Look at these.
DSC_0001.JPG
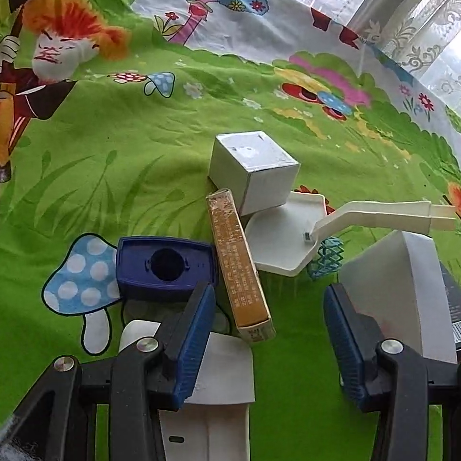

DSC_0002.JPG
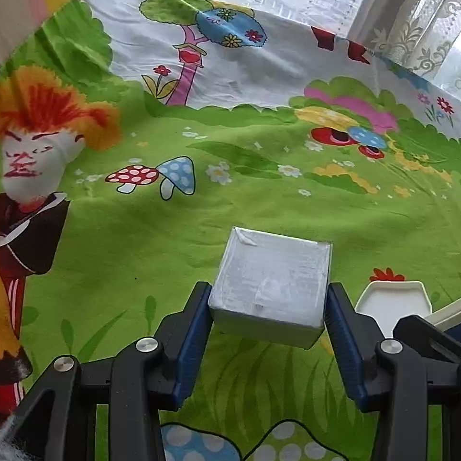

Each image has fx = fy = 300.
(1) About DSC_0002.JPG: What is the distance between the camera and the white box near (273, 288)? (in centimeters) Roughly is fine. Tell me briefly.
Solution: Somewhere near 11 centimetres.
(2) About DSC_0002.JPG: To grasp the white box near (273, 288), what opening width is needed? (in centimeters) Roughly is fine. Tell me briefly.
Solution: Somewhere near 4 centimetres.
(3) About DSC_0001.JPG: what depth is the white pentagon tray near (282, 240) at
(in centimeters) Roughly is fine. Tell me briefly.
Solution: The white pentagon tray near (282, 240) sits about 18 centimetres away.
